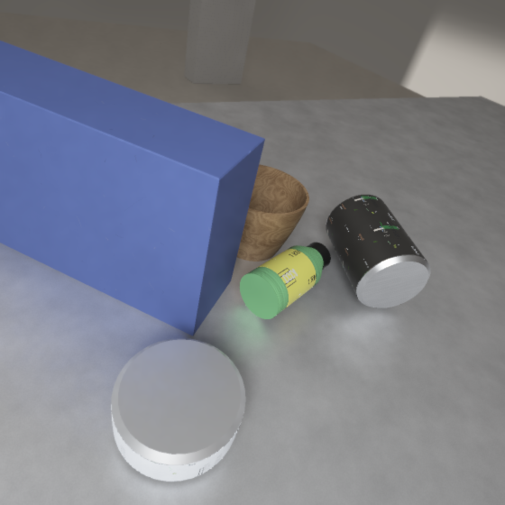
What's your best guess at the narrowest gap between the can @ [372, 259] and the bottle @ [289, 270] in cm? ~1.4 centimeters
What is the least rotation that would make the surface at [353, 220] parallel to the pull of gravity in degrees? ~42°
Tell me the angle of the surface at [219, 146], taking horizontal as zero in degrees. ~0°
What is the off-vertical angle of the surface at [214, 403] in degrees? ~90°
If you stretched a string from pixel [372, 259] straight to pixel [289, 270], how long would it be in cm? ~8.1 centimeters
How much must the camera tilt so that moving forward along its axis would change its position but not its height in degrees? ~39°
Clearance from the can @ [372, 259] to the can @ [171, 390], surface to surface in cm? ~15.4 centimeters
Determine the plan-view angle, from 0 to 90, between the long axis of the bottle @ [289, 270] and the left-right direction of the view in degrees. ~47°
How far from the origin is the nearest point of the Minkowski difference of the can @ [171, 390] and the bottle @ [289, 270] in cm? ~6.9 centimeters
